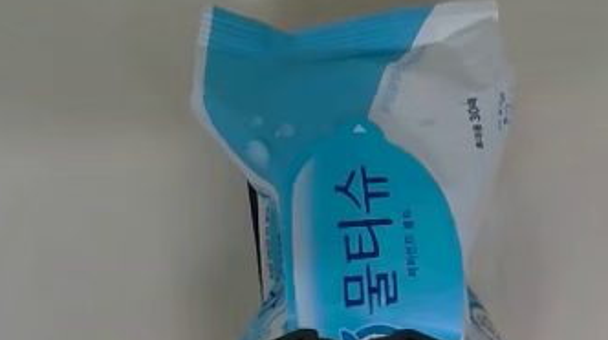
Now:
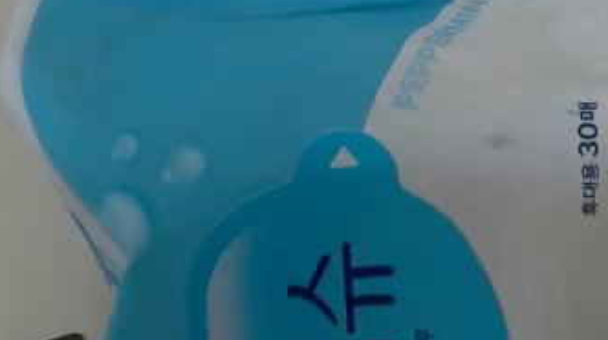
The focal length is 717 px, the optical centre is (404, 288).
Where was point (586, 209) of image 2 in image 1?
[478, 145]
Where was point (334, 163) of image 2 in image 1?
[354, 130]
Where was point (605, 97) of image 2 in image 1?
[480, 95]
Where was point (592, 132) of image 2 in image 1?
[476, 110]
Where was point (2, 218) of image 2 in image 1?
[160, 179]
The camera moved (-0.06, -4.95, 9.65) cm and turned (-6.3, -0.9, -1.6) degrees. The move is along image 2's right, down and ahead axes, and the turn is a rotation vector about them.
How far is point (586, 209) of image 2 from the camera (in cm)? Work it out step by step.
Match in image 1: (478, 145)
Lens distortion: small
With the camera's turn undone = (478, 145) rotated by (6.3, 0.9, 1.6) degrees = (497, 63)
Shift in y = 63 - 209 = -146 px
Pixels from centre = 63 - 288 = -225 px
Depth = (focal length · move down - pixels from centre · move ahead) / shift = (717 · (-4.95) - (-225) · 9.65) / (-146) = (-3549.15 - (-2171.25)) / (-146) = -1377.9 / (-146) = 9.4 cm
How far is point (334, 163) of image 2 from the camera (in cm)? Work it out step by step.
Match in image 1: (354, 130)
Lens distortion: small
With the camera's turn undone = (354, 130) rotated by (6.3, 0.9, 1.6) degrees = (370, 44)
Shift in y = 44 - 163 = -119 px
Pixels from centre = 44 - 288 = -244 px
Depth = (focal length · move down - pixels from centre · move ahead) / shift = (717 · (-4.95) - (-244) · 9.65) / (-119) = (-3549.15 - (-2354.6)) / (-119) = -1194.55 / (-119) = 10.0 cm
